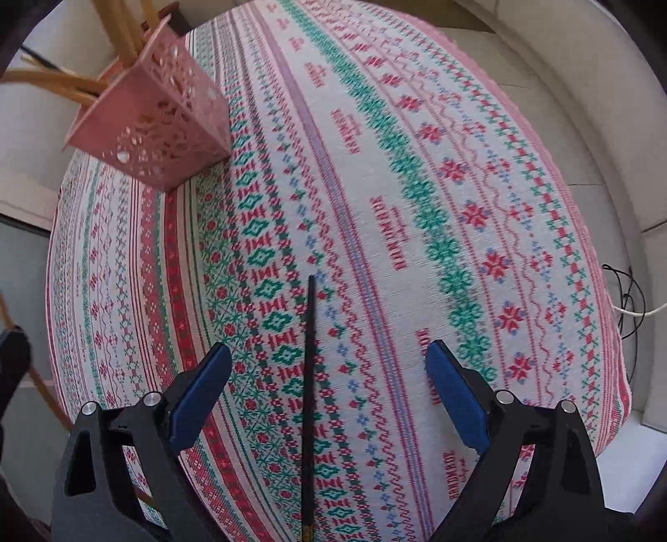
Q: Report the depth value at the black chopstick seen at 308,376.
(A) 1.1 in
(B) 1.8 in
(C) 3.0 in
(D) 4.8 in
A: (D) 4.8 in
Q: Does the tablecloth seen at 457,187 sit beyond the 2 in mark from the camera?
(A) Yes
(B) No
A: (A) Yes
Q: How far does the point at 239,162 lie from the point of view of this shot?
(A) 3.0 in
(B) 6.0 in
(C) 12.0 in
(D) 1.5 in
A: (B) 6.0 in
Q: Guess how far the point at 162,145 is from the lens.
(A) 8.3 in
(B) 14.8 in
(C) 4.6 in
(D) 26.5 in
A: (C) 4.6 in
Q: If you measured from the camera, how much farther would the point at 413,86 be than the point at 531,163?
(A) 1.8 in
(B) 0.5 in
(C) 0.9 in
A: (C) 0.9 in
